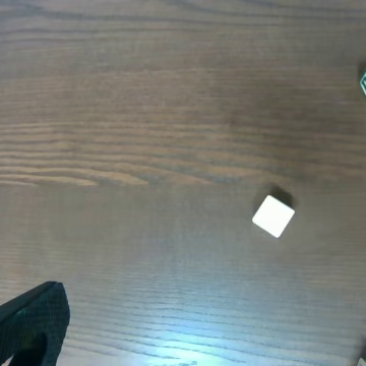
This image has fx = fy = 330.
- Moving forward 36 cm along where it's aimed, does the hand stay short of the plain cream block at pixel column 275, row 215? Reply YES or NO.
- NO
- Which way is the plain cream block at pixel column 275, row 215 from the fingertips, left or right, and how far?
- 5.7 cm to the right
